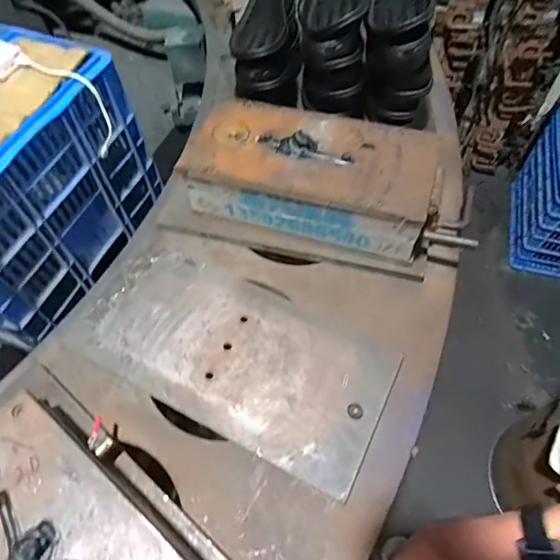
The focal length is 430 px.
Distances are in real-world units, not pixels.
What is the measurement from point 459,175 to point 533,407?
2.713 ft

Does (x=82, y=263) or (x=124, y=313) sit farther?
(x=82, y=263)

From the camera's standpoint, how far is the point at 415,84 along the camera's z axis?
78.0cm

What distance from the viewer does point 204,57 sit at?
107.8 centimetres

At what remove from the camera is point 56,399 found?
0.59m

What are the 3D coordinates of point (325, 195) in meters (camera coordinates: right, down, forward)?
(0.067, -0.124, 0.629)

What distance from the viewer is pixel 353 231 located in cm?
66.8

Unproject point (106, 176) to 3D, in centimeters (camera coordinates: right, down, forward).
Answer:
(-32.9, -19.6, 81.5)

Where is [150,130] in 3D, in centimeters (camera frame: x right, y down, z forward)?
(-36.6, -42.1, 121.0)

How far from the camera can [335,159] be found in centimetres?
66.1

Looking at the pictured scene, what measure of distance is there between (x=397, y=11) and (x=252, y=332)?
1.944 ft

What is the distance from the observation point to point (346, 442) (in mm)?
554

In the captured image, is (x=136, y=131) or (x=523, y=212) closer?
(x=136, y=131)

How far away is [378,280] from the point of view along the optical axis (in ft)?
2.30

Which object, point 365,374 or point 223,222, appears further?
point 223,222

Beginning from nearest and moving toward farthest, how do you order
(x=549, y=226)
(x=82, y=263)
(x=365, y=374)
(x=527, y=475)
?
(x=365, y=374)
(x=82, y=263)
(x=527, y=475)
(x=549, y=226)

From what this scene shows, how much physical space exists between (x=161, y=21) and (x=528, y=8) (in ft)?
3.48

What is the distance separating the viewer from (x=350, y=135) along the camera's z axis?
67.9cm

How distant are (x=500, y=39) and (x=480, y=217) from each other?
1.709ft

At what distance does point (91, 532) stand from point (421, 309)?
0.53 m

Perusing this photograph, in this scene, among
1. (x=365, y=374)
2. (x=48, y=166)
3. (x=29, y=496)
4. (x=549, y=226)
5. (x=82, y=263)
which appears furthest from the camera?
(x=549, y=226)

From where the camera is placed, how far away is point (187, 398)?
582mm

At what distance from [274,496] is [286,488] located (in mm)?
18
